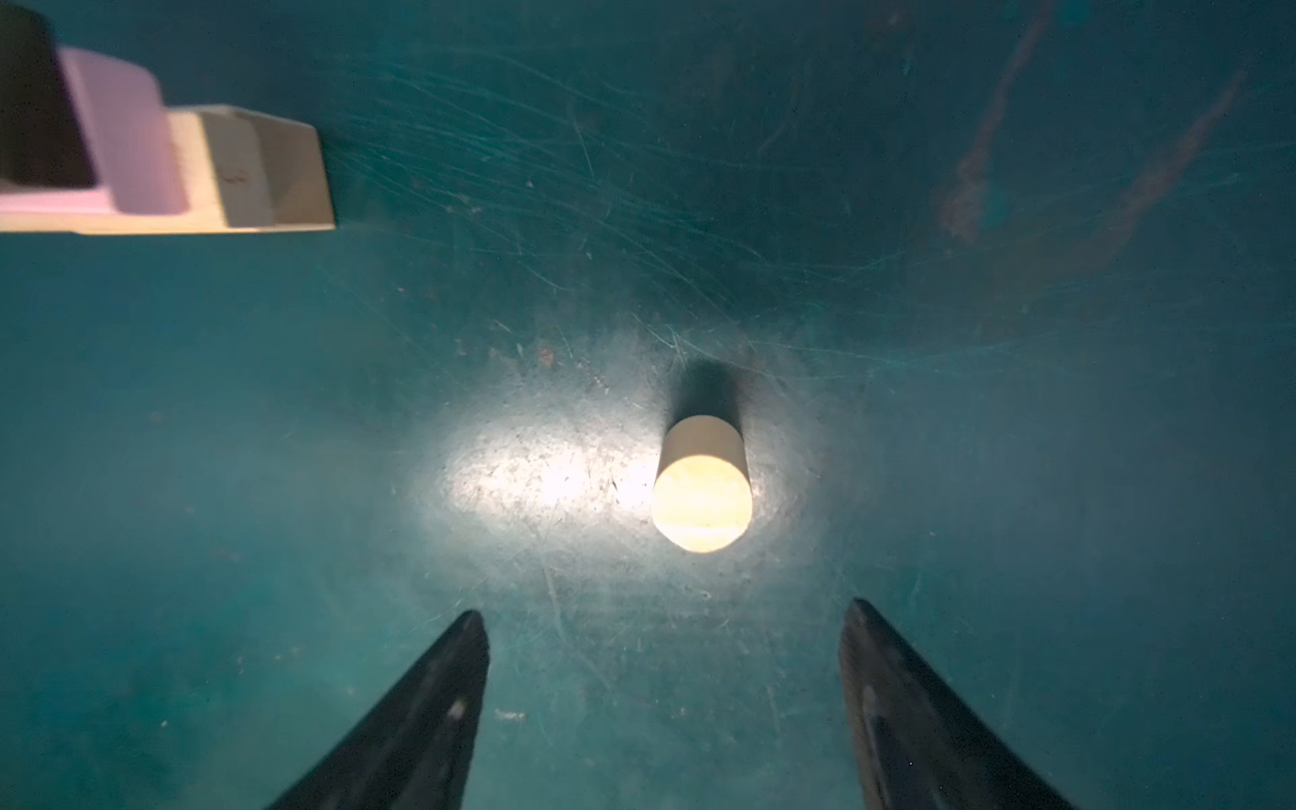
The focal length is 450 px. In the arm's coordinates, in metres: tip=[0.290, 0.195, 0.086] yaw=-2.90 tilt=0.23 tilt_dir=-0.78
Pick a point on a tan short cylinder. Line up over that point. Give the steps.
Tan short cylinder: at (704, 484)
Where the gripper would land: (663, 515)
Error right in the image ~ 0.012 m
Error up in the image ~ 0.009 m
Image right, in the arm's axes = (cos(yaw), sin(yaw)) = (cos(-2.90), sin(-2.90)) = (-0.971, -0.239)
Image up, in the arm's axes = (-sin(yaw), cos(yaw)) = (0.239, -0.971)
Move = error right * image right + error up * image up = 0.012 * (-0.971, -0.239) + 0.009 * (0.239, -0.971) = (-0.010, -0.012) m
Goal = tip + move = (0.290, 0.195) + (-0.010, -0.012) = (0.280, 0.183) m
Length of the move = sqrt((-0.010)**2 + (-0.012)**2) = 0.016 m
Lined up to begin with (within 0.02 m)? 0.016 < 0.02, so yes
